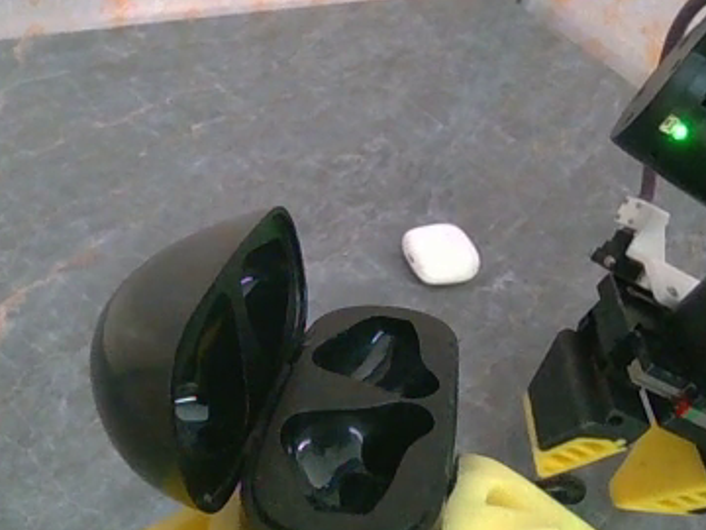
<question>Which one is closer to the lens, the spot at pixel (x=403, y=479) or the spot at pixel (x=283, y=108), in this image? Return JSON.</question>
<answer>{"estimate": "spot at pixel (x=403, y=479)"}</answer>
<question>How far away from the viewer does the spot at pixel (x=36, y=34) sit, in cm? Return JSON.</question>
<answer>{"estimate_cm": 60.1}</answer>
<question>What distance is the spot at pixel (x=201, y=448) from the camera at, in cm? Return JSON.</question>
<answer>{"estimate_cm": 7.5}</answer>
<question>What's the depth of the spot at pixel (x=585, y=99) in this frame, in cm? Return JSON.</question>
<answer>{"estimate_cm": 74.6}</answer>
